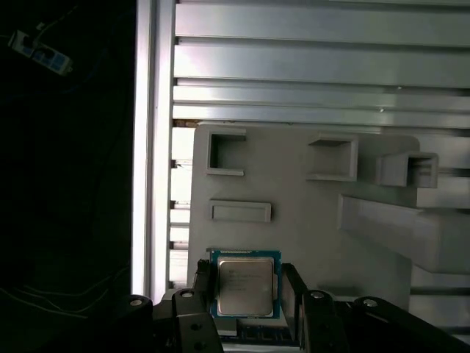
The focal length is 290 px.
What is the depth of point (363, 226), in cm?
23.0
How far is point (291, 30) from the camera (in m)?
0.281
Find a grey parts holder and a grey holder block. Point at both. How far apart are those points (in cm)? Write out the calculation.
Grey parts holder: at (224, 141), depth ≈ 27.7 cm
Grey holder block: at (335, 152), depth ≈ 27.5 cm
Gap in the image plane ≈ 10.6 cm
Depth gap = 27.7 - 27.5 = 0.2 cm
Distance = √(gap in the image plane² + depth gap²) = √(10.6² + 0.2²) = 10.6 cm
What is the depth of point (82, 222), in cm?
111.7
